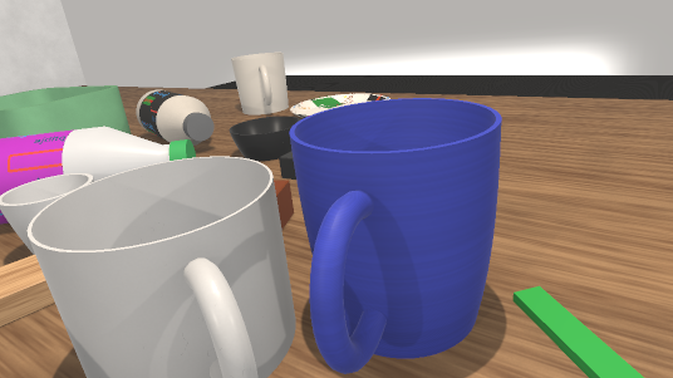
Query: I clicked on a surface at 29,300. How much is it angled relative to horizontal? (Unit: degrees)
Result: about 90 deg
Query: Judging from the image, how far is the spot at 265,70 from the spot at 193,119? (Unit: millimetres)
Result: about 165mm
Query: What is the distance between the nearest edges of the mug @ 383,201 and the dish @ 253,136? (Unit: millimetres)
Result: about 212mm
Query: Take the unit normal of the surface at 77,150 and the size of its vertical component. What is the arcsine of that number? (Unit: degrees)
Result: about 45 deg
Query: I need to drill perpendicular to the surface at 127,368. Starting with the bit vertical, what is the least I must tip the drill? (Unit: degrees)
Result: about 90 deg
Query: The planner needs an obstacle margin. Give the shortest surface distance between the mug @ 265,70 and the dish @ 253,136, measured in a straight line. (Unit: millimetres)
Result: about 127mm
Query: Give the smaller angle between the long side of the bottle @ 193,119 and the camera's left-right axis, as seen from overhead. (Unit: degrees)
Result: about 52 deg
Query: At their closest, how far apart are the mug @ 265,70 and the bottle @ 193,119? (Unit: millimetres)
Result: about 91mm
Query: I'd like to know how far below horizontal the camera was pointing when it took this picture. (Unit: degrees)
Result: about 23 deg
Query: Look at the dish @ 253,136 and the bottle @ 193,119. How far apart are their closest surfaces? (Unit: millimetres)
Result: about 32mm
